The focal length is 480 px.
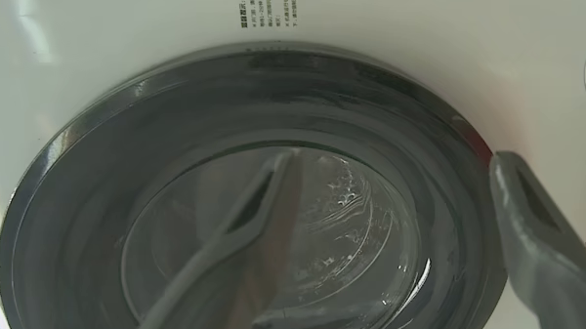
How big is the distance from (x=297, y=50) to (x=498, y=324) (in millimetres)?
431

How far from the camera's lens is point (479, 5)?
0.421m

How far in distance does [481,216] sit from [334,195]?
16.1 cm

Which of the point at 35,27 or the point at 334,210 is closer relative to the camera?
the point at 35,27

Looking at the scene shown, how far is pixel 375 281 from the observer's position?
583 mm

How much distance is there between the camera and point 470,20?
1.401ft

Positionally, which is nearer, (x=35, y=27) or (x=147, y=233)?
(x=35, y=27)

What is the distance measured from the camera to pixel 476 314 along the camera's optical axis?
1.728 feet

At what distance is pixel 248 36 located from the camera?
16.91 inches

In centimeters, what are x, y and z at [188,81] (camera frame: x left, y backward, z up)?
(8.1, -41.8, 6.7)

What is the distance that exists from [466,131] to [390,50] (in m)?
0.106

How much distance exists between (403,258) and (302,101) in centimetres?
22.7

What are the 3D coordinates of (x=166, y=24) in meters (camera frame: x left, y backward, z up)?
(0.099, -0.425, 0.114)

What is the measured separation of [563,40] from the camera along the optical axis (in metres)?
0.433

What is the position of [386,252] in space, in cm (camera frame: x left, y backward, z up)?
(-10.6, -55.5, -10.3)

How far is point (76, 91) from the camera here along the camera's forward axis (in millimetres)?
446

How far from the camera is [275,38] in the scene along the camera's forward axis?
1.411ft

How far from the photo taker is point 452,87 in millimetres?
450

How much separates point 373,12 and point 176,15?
0.532 ft

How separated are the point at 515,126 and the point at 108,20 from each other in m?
0.379
